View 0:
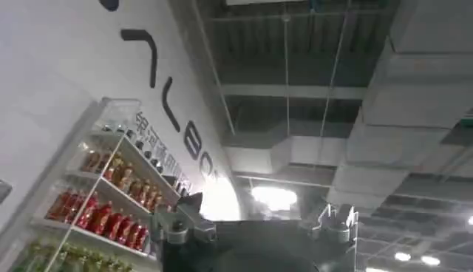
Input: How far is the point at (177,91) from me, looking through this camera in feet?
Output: 10.4 feet
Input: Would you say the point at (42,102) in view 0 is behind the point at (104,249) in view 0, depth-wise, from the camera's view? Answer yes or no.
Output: no
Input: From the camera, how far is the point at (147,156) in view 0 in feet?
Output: 6.6 feet
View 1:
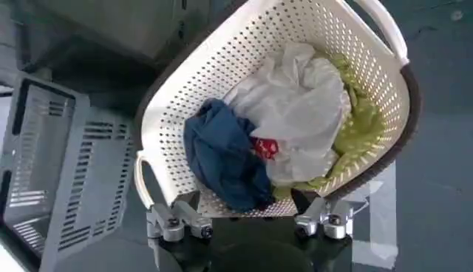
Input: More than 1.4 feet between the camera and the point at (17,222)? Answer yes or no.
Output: yes
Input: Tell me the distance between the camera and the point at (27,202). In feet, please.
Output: 2.4 feet
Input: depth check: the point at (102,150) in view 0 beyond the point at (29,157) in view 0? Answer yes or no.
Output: yes
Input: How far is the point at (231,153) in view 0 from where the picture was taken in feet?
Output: 17.2 feet
